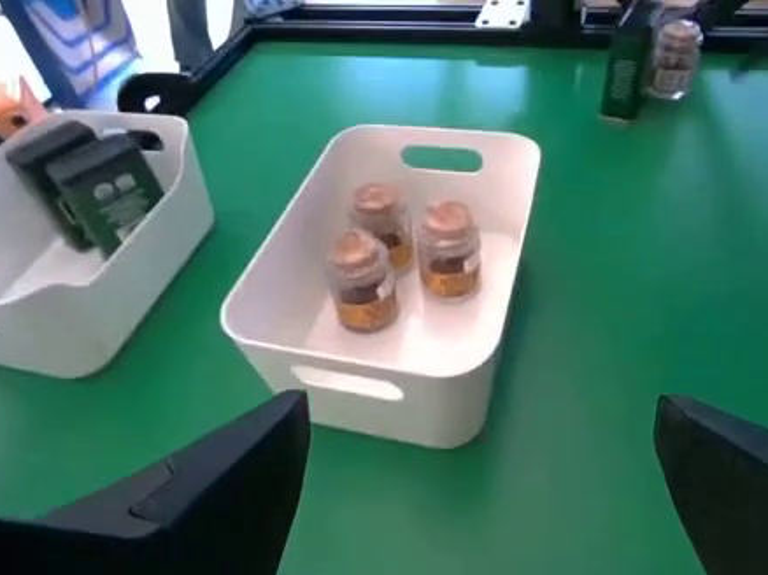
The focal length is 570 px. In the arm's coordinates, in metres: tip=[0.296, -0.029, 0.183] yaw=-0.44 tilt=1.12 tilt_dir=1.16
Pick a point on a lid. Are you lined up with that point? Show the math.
Lid: pixel (374, 195)
Where the gripper would land if lowered straight down: below the picture
Error right in the picture ≈ -0.046 m
Error up in the picture ≈ 0.252 m
Picture right, in the arm's axes = (cos(yaw), sin(yaw)) = (cos(-0.44), sin(-0.44)) = (0.905, -0.426)
Picture up, in the arm's axes = (-sin(yaw), cos(yaw)) = (0.426, 0.905)
Move = error right * picture right + error up * picture up = -0.046 * (0.905, -0.426) + 0.252 * (0.426, 0.905) = (0.066, 0.248) m
Goal = tip + move = (0.296, -0.029) + (0.066, 0.248) = (0.362, 0.219) m
Distance to move = sqrt(0.066^2 + 0.248^2) = 0.257 m
Lined up (within 0.02 m)? 0.257 >= 0.02, so no
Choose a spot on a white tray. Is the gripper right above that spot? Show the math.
White tray: pixel (395, 383)
Where the gripper would land if lowered straight down: below the picture
Error right in the picture ≈ -0.029 m
Error up in the picture ≈ 0.099 m
Picture right, in the arm's axes = (cos(yaw), sin(yaw)) = (cos(-0.44), sin(-0.44)) = (0.905, -0.426)
Picture up, in the arm's axes = (-sin(yaw), cos(yaw)) = (0.426, 0.905)
Move = error right * picture right + error up * picture up = -0.029 * (0.905, -0.426) + 0.099 * (0.426, 0.905) = (0.016, 0.102) m
Goal = tip + move = (0.296, -0.029) + (0.016, 0.102) = (0.312, 0.073) m
Distance to move = sqrt(0.016^2 + 0.102^2) = 0.103 m
Lined up (within 0.02 m)? 0.103 >= 0.02, so no
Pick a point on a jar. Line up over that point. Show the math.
Jar: pixel (360, 270)
Where the gripper would land if lowered straight down: below the picture
Error right in the picture ≈ -0.052 m
Error up in the picture ≈ 0.191 m
Picture right, in the arm's axes = (cos(yaw), sin(yaw)) = (cos(-0.44), sin(-0.44)) = (0.905, -0.426)
Picture up, in the arm's axes = (-sin(yaw), cos(yaw)) = (0.426, 0.905)
Move = error right * picture right + error up * picture up = -0.052 * (0.905, -0.426) + 0.191 * (0.426, 0.905) = (0.034, 0.195) m
Goal = tip + move = (0.296, -0.029) + (0.034, 0.195) = (0.330, 0.166) m
Distance to move = sqrt(0.034^2 + 0.195^2) = 0.198 m
Already lined up (within 0.02 m)? 0.198 >= 0.02, so no
